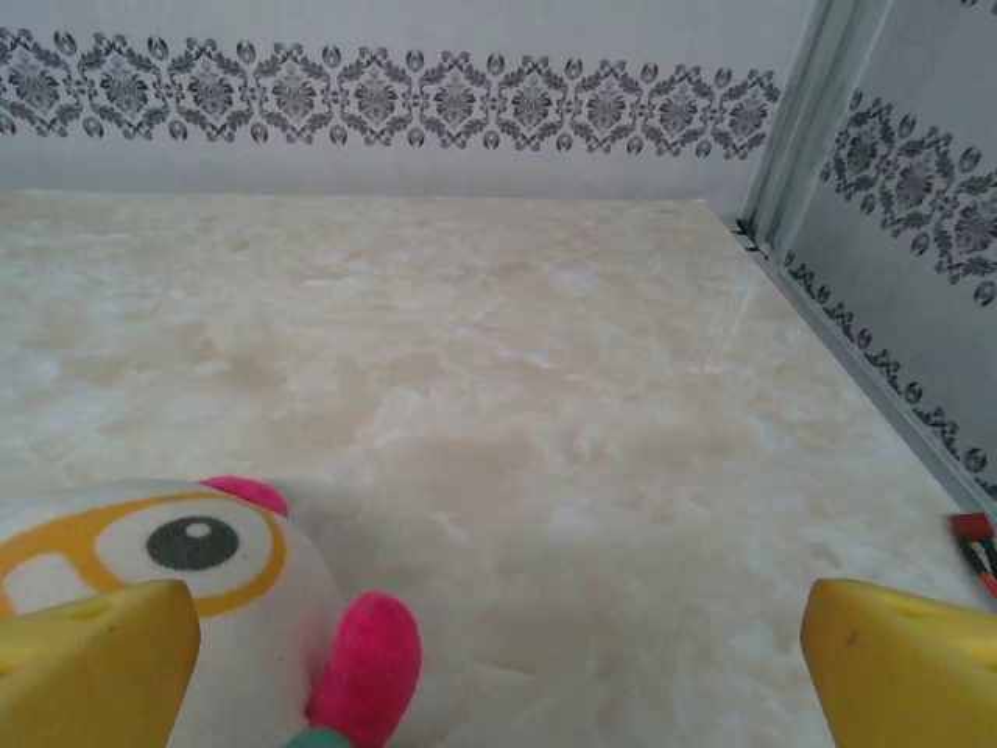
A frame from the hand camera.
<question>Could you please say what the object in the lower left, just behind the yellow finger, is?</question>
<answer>A white and pink plush toy.</answer>
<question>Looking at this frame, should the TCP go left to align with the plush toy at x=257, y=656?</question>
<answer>yep</answer>
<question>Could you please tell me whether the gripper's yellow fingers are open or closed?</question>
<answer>The yellow fingers are spread open.</answer>
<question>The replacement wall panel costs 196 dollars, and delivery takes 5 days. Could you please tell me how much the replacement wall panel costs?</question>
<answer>The replacement wall panel costs 196 dollars.</answer>
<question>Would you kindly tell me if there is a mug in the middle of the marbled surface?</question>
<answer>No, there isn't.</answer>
